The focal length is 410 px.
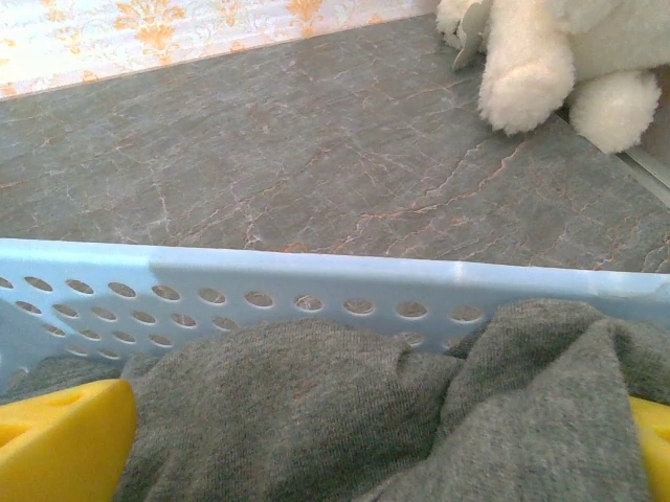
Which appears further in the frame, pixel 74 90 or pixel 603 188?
pixel 74 90

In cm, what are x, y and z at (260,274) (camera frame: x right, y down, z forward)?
(-2.2, 0.7, 11.2)

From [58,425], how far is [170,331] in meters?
0.07

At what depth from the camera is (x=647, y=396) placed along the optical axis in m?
0.08

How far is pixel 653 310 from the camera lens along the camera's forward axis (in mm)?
97

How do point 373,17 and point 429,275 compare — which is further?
point 373,17

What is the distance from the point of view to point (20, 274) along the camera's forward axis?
12.8 cm

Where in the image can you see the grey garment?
(345,409)

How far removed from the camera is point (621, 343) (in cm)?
8.3

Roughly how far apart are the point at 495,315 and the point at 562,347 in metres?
0.02

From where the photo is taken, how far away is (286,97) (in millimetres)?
325

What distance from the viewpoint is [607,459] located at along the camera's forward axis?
61 millimetres

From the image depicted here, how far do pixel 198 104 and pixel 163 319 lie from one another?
0.24 metres

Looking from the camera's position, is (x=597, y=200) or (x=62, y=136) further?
(x=62, y=136)

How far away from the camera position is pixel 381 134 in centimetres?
28.2

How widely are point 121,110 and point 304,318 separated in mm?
301

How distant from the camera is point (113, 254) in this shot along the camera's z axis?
0.389ft

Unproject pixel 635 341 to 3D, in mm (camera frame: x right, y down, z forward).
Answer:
(60, 19, 82)
